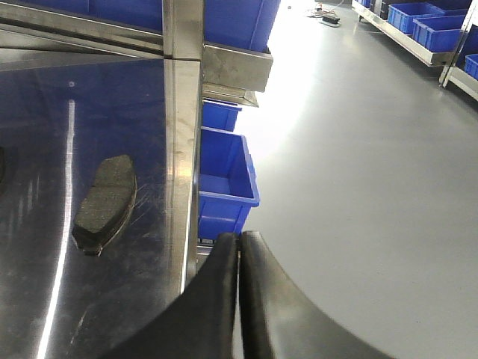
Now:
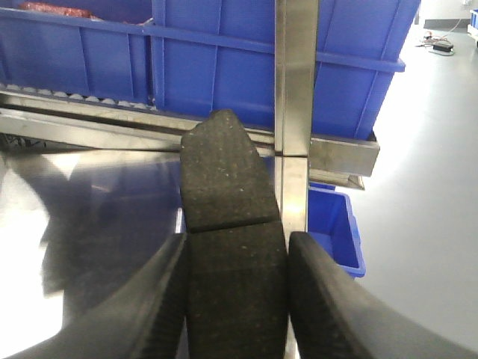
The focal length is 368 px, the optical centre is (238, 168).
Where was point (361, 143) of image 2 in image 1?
[256, 54]
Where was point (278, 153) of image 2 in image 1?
[167, 56]
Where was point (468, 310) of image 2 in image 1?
[349, 241]
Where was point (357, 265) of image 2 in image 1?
[252, 196]
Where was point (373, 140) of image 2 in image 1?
[268, 53]
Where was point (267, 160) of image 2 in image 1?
[155, 62]
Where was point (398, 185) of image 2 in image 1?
[291, 138]
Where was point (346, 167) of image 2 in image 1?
[241, 80]
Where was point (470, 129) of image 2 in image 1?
[352, 91]
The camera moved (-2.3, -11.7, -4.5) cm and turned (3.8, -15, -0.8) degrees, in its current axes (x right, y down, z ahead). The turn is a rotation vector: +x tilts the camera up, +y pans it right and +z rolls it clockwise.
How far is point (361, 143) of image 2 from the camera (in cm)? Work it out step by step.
In image 1: (256, 54)
Lens distortion: small
Corrected for the turn = (256, 54) rotated by (-3.8, 15, 0.8) degrees = (356, 76)
Parallax in y = 76 - 143 = -67 px
Pixels from centre = 76 - 168 = -92 px
Depth = (focal length * move down - pixels from centre * move ahead) / parallax = (368 * (-11.7) - (-92) * (-4.5)) / (-67) = (-4305.6 - 414) / (-67) = -4719.6 / (-67) = 70.4 cm
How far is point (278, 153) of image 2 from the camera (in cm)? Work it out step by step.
In image 1: (167, 56)
Lens distortion: small
Corrected for the turn = (167, 56) rotated by (-3.8, 15, 0.8) degrees = (266, 83)
Parallax in y = 83 - 153 = -70 px
Pixels from centre = 83 - 168 = -85 px
Depth = (focal length * move down - pixels from centre * move ahead) / parallax = (368 * (-11.7) - (-85) * (-4.5)) / (-70) = (-4305.6 - 382.5) / (-70) = -4688.1 / (-70) = 67.0 cm
